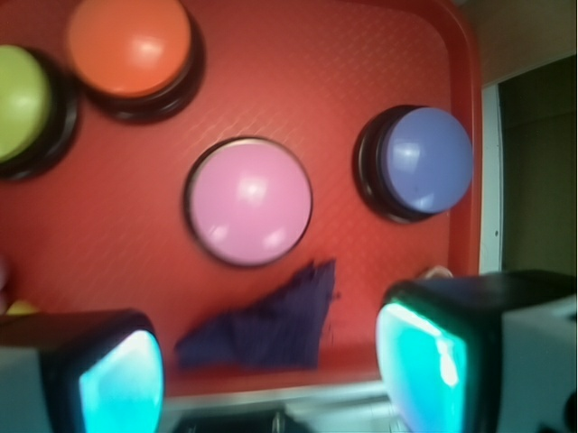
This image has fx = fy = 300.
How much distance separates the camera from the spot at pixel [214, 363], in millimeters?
204
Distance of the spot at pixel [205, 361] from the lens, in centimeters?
20.0
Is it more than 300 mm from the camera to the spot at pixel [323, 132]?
nope
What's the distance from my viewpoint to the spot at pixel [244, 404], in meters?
0.209
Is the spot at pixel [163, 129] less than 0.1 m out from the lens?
nope
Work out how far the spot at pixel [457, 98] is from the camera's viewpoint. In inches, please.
9.1
